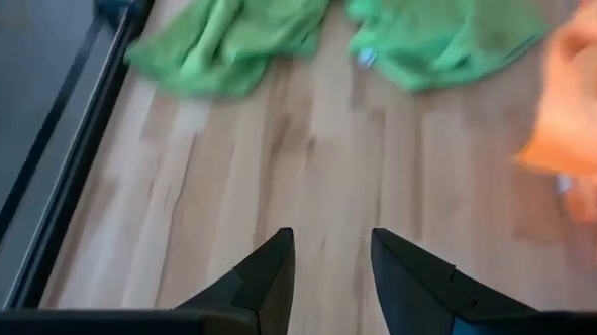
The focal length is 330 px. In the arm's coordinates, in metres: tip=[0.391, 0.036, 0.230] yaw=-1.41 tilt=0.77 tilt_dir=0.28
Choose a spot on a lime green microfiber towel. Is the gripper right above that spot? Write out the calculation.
Lime green microfiber towel: pixel (434, 41)
Going straight down, the gripper lands at: (344, 298)
Gap right in the image ~ 0.120 m
Gap up in the image ~ 0.278 m
Image right, in the arm's axes = (cos(yaw), sin(yaw)) = (cos(-1.41), sin(-1.41)) = (0.160, -0.987)
Image up, in the arm's axes = (-sin(yaw), cos(yaw)) = (0.987, 0.160)
Move = gap right * image right + gap up * image up = 0.120 * (0.160, -0.987) + 0.278 * (0.987, 0.160) = (0.294, -0.074) m
New position = tip + move = (0.391, 0.036) + (0.294, -0.074) = (0.685, -0.038) m
Distance to move = sqrt(0.294**2 + (-0.074)**2) = 0.303 m
Lined up (within 0.02 m)? 0.303 >= 0.02, so no
